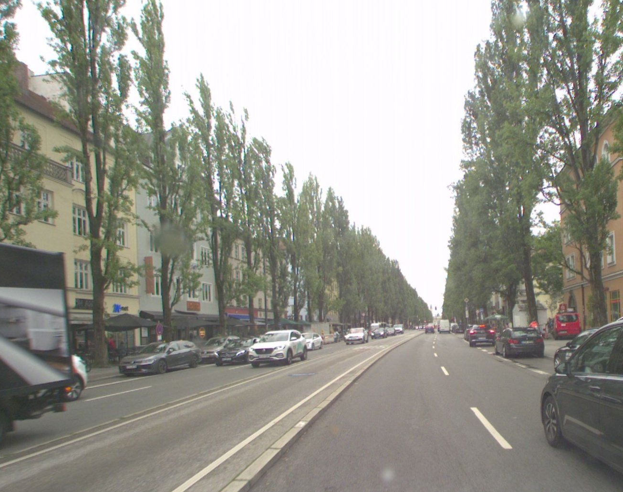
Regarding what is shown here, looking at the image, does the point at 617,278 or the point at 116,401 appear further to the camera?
the point at 617,278

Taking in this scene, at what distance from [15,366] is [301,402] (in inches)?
181

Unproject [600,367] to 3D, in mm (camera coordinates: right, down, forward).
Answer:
(2930, 1179, 4153)

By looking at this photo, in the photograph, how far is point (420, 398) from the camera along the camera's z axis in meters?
9.04

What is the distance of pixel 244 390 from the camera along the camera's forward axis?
465 inches

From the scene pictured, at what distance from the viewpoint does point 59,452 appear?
21.5 ft

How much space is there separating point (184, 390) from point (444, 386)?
7798mm

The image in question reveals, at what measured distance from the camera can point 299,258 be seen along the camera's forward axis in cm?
6274

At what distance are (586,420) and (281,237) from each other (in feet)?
169

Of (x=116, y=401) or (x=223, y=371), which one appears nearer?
(x=116, y=401)

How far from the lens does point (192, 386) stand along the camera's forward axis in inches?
595

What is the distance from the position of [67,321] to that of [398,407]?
20.5 ft

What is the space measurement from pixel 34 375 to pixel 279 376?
7.81 m

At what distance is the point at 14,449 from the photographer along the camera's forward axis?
7.53 m

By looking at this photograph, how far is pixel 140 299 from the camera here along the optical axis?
40504mm

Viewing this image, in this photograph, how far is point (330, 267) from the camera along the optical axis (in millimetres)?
75182

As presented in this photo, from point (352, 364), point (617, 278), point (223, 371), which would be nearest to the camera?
point (352, 364)

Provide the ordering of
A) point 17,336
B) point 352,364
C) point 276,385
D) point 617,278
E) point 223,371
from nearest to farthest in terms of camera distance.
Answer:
point 17,336 < point 276,385 < point 352,364 < point 223,371 < point 617,278

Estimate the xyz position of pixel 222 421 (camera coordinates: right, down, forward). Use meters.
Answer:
(-1.42, 2.85, 7.57)

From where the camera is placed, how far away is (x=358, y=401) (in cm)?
918

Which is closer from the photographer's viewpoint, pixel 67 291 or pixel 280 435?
pixel 280 435

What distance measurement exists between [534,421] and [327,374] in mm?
8348

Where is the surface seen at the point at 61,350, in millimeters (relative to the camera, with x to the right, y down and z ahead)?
(-4367, 1894, 8935)
